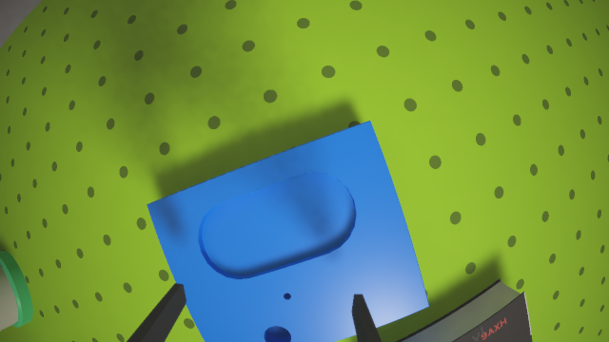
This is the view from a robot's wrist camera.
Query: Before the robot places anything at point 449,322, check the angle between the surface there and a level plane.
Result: 89°.
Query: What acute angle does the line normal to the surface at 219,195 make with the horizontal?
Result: 90°.
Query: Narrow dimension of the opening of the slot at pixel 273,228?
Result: 4.4 cm.
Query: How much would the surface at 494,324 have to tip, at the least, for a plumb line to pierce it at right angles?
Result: 0°.
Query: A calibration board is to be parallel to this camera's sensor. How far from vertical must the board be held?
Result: 87°.
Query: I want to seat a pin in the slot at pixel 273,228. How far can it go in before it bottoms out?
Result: 0.6 cm.
